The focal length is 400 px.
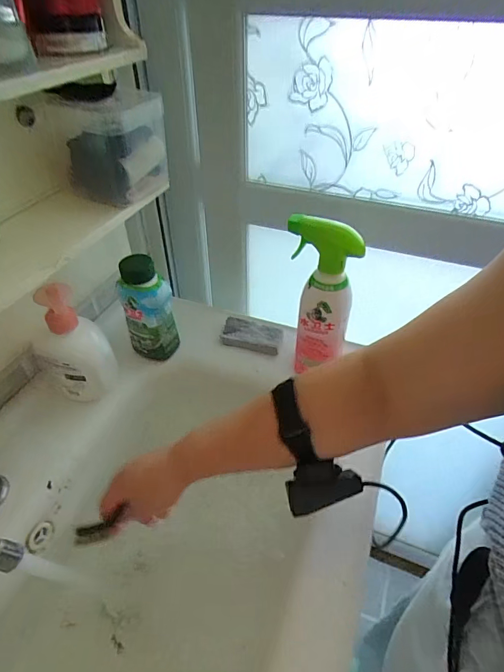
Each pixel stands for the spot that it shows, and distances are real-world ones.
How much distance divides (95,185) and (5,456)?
1.177 ft

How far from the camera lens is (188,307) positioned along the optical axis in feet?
2.248

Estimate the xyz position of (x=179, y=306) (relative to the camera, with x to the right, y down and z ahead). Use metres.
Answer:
(-0.123, -0.050, 0.675)

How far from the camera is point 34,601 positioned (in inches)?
16.52

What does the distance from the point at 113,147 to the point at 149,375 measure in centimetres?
29.9

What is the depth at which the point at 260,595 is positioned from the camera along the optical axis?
1.410 feet

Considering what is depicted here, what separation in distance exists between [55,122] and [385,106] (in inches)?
15.54

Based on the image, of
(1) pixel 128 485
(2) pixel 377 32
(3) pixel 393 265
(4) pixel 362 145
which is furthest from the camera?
(3) pixel 393 265

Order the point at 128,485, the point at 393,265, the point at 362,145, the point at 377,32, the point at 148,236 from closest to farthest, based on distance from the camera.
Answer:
the point at 128,485 → the point at 377,32 → the point at 362,145 → the point at 393,265 → the point at 148,236

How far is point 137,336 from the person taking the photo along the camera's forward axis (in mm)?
587

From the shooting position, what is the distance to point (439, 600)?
47.6 centimetres

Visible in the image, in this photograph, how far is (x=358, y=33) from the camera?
45.1 centimetres

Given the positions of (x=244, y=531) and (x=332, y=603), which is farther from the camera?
(x=244, y=531)

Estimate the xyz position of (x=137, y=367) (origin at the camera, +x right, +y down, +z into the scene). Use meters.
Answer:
(-0.167, 0.046, 0.583)

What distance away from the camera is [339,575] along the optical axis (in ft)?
1.358

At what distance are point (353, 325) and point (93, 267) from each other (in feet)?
1.454

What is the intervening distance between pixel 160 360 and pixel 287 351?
193 millimetres

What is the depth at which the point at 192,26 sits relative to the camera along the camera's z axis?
1.763 feet

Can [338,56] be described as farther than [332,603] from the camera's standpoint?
Yes

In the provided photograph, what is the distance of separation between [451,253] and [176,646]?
0.574 m

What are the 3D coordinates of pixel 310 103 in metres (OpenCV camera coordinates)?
(0.075, -0.299, 0.517)

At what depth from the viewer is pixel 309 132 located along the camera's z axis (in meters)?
0.545
